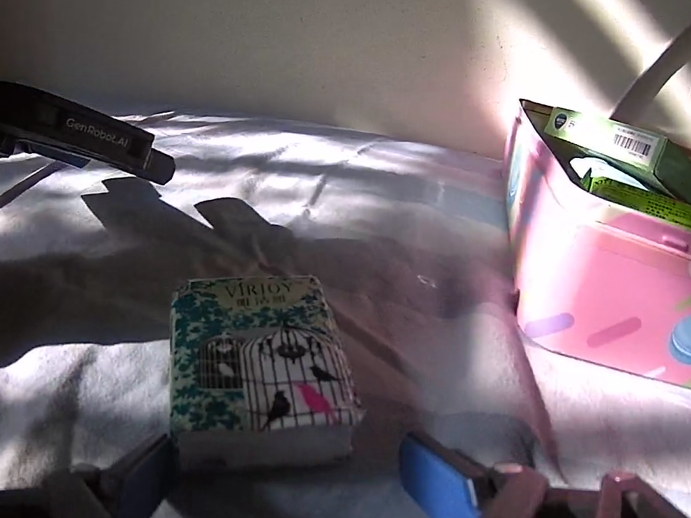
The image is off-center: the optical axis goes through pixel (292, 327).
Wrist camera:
### Report x, y, z in mm for the teal tissue pack, relative to the camera, with axes x right, y down, z forward.
[-8, 14, 141]

